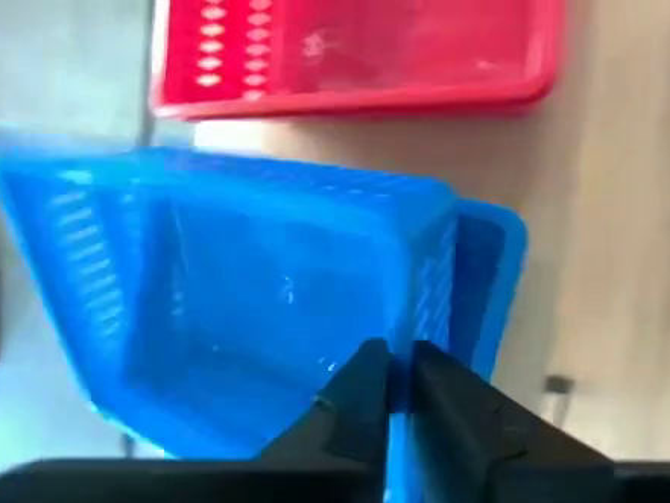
The side-to-side move that centers the gripper on the red basket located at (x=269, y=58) is 5.7 cm left.
For the fingers to point right at the red basket, the wrist-cam view says move up.
